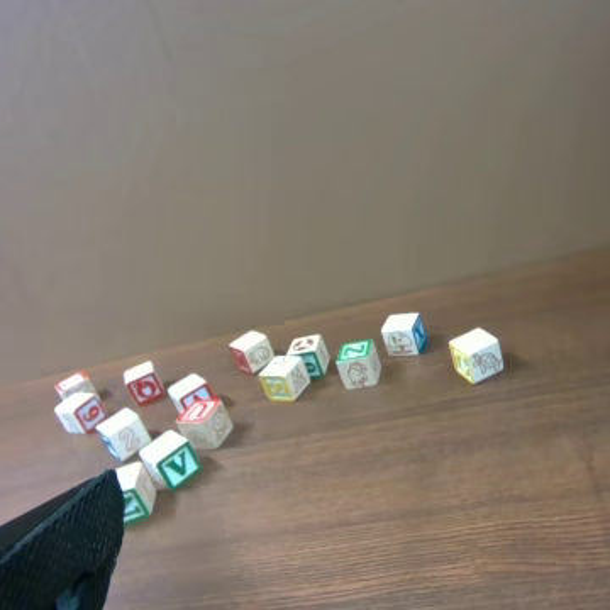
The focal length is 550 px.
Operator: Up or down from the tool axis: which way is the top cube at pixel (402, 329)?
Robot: down
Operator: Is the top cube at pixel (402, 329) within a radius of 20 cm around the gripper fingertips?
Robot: No
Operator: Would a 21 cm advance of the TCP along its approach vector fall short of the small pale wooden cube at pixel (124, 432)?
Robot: Yes
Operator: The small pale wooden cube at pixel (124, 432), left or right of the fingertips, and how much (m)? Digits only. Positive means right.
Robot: -0.231
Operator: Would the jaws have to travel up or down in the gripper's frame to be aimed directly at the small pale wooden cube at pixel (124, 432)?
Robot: down
